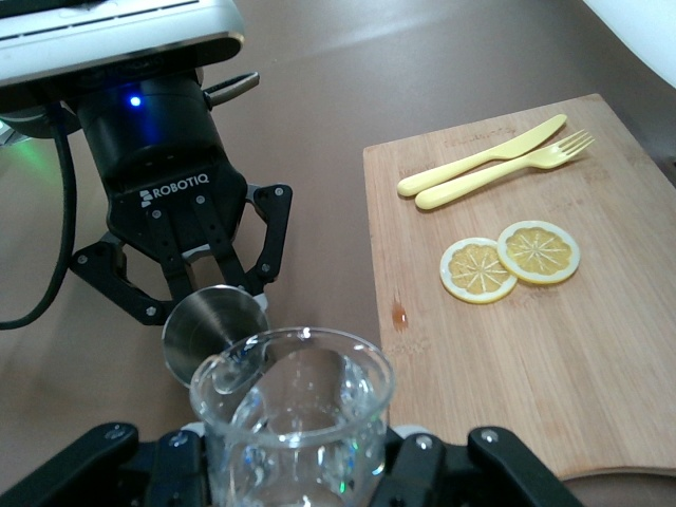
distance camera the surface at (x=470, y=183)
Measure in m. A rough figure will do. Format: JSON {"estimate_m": 0.36}
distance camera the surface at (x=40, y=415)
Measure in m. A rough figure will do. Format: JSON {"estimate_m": 0.37}
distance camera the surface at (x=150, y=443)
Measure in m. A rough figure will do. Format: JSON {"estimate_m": 0.11}
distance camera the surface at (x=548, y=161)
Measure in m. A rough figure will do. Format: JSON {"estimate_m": 0.35}
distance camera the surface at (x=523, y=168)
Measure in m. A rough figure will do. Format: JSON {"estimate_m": 0.36}
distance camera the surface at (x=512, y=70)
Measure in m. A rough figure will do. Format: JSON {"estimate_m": 0.48}
